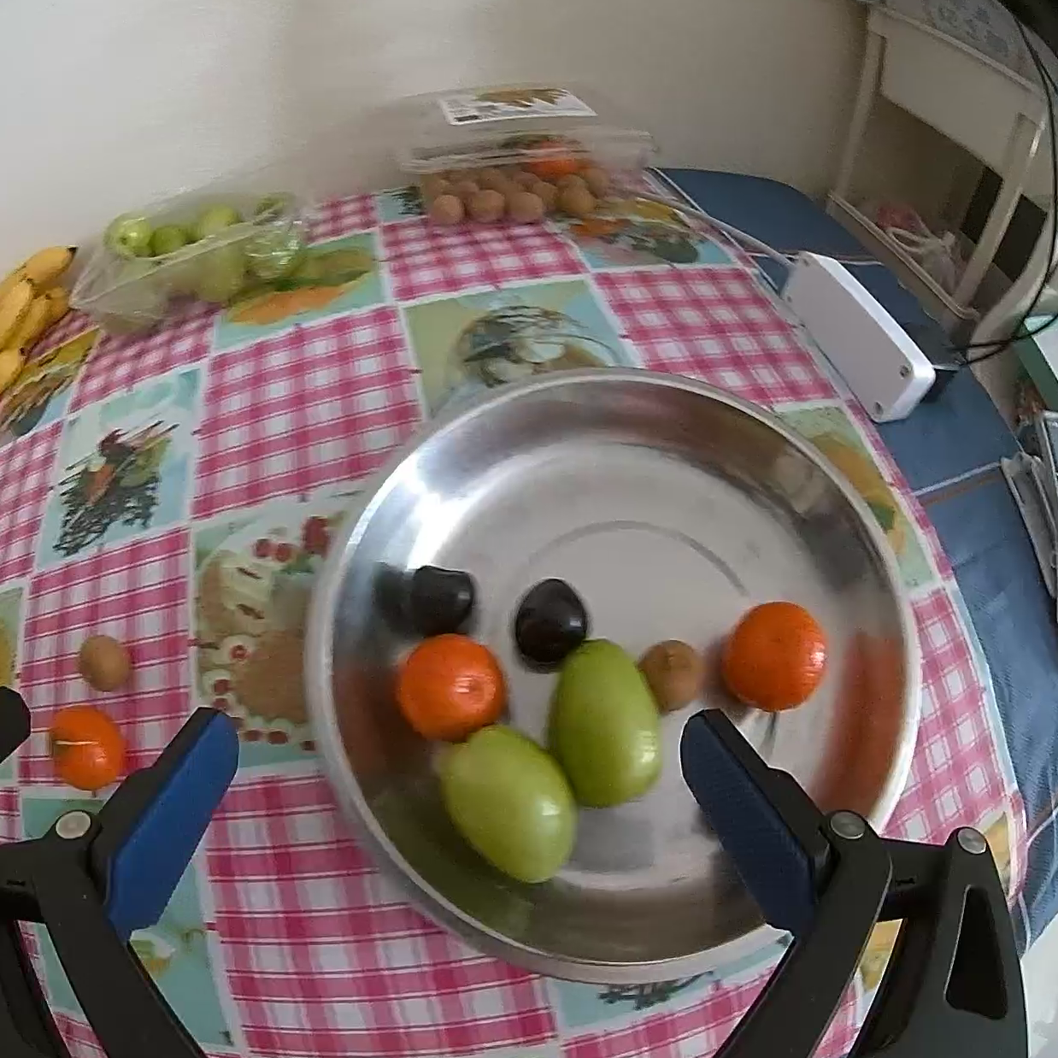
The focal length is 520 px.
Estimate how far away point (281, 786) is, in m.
0.182
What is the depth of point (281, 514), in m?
0.234
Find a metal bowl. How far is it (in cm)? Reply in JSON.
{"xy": [669, 497], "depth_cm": 21.8}
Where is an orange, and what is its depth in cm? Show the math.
Position in the image: (450, 683)
Edges: (402, 711), (496, 659)
Apparent size = √((496 − 402)² + (711 − 659)²) = 107 px
Physical size ≈ 3.5 cm
Distance = focal length × physical size / apparent size = 520 × 3.5 / 107 = 17.0 cm
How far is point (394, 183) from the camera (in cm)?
37.3
